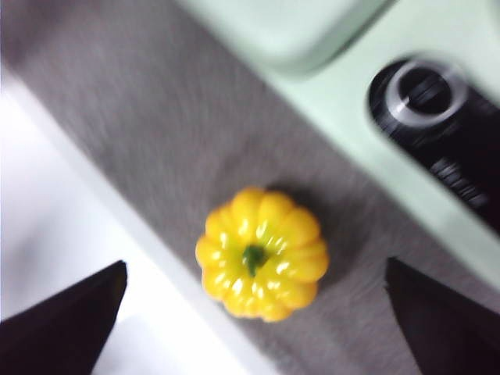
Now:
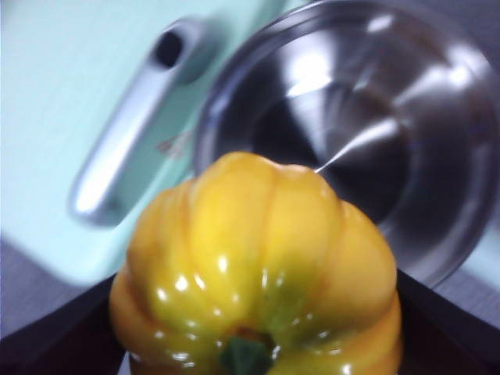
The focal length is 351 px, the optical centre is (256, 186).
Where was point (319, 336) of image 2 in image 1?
moved
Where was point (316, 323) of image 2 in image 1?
moved
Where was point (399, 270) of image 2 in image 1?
on the gripper
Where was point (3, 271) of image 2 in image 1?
[125, 90]
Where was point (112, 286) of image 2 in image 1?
on the gripper
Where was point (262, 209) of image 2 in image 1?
moved
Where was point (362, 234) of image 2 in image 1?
moved
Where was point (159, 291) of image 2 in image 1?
moved
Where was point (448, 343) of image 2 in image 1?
on the gripper
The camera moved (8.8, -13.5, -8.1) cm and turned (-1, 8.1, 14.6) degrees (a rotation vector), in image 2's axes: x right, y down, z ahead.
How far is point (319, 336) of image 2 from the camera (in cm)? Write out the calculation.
Same point in image 1: it moved, so can't triangulate
Estimated depth ≈ 7.5 cm
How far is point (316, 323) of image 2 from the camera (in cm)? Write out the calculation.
Same point in image 1: it moved, so can't triangulate
Estimated depth ≈ 7.5 cm
